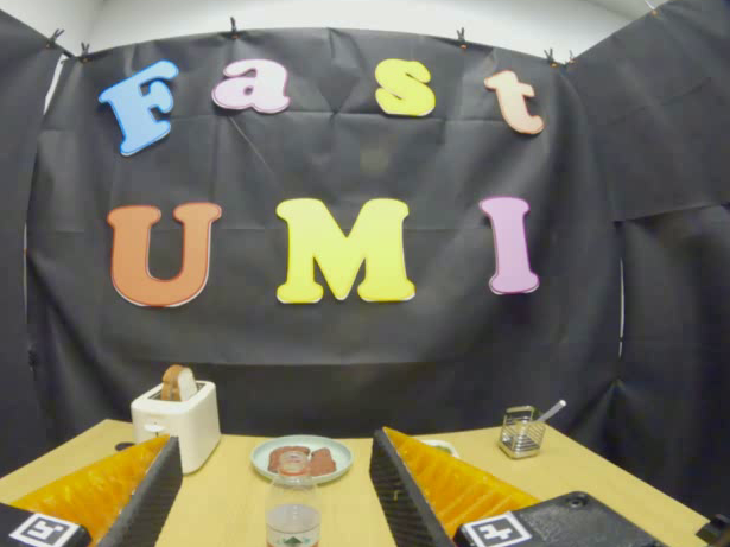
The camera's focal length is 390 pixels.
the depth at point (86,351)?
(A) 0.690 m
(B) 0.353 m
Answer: (A)
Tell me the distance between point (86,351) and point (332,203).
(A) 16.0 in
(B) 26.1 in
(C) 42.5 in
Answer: (B)
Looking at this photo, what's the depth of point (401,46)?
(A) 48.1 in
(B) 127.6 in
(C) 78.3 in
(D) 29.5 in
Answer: (D)
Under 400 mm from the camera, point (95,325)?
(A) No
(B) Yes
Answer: (A)
